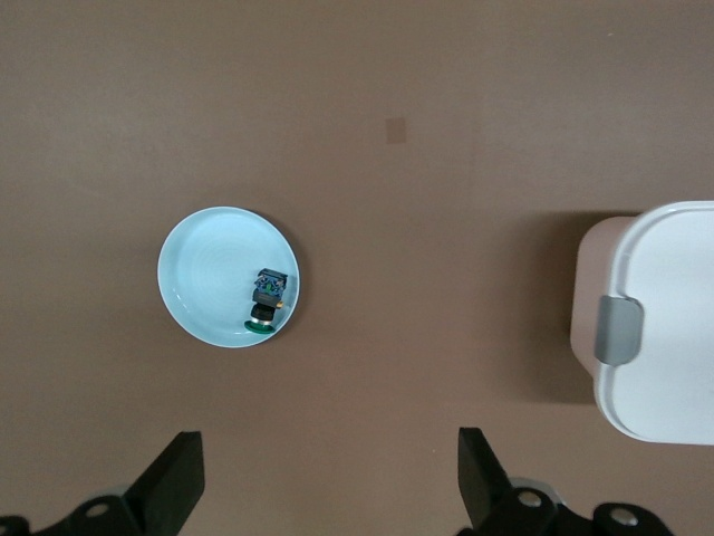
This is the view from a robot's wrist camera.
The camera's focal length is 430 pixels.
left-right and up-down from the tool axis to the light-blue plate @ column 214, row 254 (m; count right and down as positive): [-0.181, -0.052]
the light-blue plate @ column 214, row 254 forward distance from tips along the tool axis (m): 0.406
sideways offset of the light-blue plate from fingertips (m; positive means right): -0.181
